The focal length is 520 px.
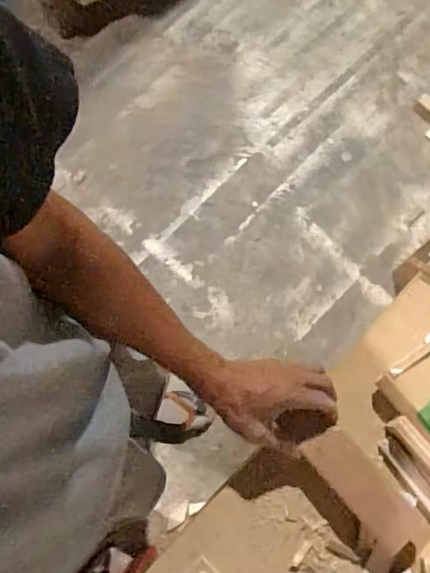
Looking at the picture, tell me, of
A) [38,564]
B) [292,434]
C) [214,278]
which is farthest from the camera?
[214,278]

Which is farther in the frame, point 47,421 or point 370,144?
point 370,144

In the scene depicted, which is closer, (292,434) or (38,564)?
(38,564)

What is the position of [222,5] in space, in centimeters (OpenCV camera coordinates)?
(2.7, -86.1, 164.0)

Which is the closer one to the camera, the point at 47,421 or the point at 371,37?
the point at 47,421

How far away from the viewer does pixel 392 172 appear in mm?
1530

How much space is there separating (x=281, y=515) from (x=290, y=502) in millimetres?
18

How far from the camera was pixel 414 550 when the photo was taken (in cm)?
55.3

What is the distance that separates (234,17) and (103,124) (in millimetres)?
532

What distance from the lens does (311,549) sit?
0.57m

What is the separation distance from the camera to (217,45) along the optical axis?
5.380 feet

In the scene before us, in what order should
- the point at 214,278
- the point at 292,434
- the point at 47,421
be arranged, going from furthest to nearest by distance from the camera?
1. the point at 214,278
2. the point at 292,434
3. the point at 47,421

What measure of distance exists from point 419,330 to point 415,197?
984mm

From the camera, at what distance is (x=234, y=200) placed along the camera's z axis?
1551mm

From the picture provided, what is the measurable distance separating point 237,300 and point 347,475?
0.91 metres

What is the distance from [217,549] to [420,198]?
3.990 feet

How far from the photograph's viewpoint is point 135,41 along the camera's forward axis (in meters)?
1.64

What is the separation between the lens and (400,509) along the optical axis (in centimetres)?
56.9

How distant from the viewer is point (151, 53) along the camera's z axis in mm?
1640

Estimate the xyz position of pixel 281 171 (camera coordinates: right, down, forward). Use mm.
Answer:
(202, -342, 1563)

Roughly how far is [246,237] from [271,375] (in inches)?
39.99

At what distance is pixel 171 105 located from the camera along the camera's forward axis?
1624 millimetres

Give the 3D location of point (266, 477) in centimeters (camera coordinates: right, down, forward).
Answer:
(6.0, 22.1, 59.0)
